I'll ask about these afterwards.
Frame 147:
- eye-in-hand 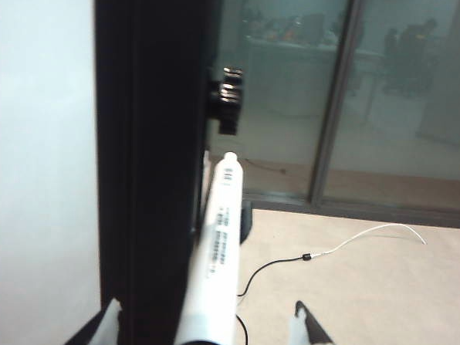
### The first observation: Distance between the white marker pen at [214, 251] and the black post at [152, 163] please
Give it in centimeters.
3.4 centimeters

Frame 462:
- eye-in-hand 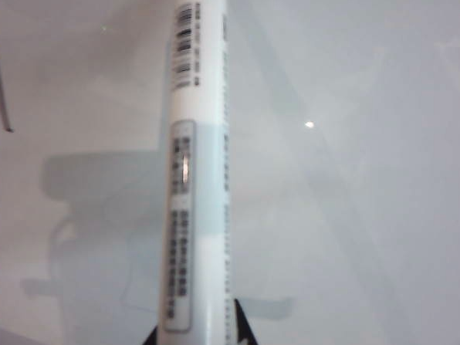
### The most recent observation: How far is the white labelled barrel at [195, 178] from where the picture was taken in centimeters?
8.2 centimeters

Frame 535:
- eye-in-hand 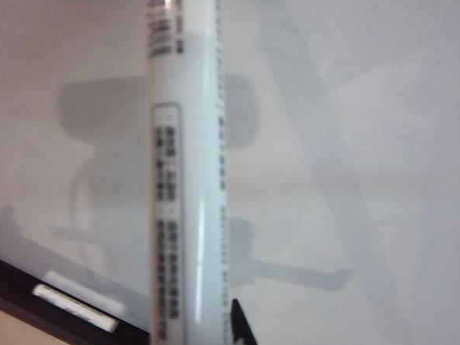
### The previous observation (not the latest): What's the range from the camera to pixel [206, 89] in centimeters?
8.8 centimeters

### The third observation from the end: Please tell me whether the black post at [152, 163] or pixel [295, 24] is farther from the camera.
pixel [295, 24]

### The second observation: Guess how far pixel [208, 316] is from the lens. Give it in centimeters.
7.4 centimeters

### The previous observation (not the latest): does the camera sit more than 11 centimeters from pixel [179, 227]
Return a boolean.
false

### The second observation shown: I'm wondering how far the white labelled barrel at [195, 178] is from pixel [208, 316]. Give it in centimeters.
3.0 centimeters

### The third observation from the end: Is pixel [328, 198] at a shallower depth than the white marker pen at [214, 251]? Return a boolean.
false

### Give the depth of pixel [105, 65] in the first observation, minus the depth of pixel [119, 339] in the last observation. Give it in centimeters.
-32.6 centimeters

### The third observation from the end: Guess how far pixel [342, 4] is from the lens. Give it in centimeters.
137.8 centimeters

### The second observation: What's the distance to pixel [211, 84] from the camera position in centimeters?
8.9 centimeters

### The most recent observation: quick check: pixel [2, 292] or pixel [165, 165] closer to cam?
pixel [165, 165]

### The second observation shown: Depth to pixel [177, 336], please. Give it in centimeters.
7.3 centimeters

